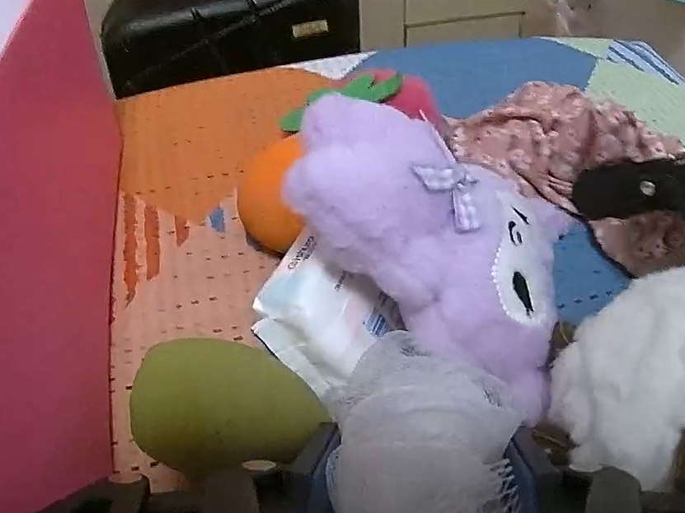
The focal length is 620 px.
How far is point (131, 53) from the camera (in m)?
0.694
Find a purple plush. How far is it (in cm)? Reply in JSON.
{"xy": [448, 235], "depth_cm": 16.4}
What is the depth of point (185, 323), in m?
0.209
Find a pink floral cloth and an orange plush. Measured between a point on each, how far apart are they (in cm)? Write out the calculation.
Pink floral cloth: pixel (548, 132), depth: about 23.3 cm
Orange plush: pixel (265, 213), depth: about 21.2 cm
Offset in the image plane: about 11.1 cm
Depth offset = 23.3 - 21.2 = 2.1 cm
Distance = sqrt(offset in the image plane^2 + depth offset^2) = sqrt(11.1^2 + 2.1^2) = 11.3 cm
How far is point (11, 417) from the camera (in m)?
0.107
